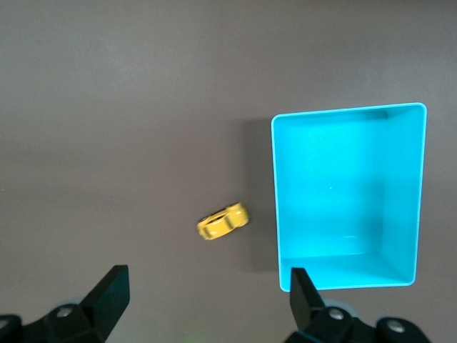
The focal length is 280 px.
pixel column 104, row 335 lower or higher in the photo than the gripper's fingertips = lower
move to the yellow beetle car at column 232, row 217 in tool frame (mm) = right 19; down 77; forward 392
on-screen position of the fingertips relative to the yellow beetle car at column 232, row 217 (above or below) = below
